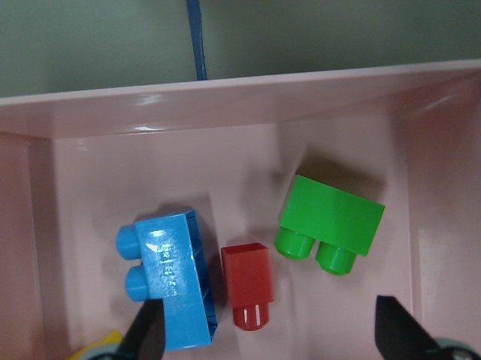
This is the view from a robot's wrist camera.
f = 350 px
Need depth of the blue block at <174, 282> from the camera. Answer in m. approximately 0.245 m
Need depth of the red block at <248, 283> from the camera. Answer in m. approximately 0.243 m
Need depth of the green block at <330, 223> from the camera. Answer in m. approximately 0.238 m
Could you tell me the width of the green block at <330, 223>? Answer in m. approximately 0.064 m
